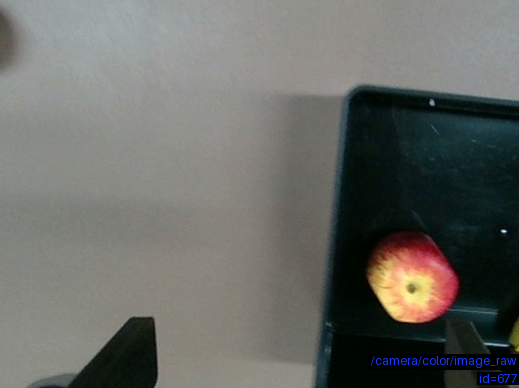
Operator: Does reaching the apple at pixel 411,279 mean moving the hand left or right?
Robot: right
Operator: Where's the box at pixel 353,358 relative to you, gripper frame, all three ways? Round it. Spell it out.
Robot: three centimetres right, thirteen centimetres down and twenty-five centimetres forward
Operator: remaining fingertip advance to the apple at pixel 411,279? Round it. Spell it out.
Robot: twenty-two centimetres
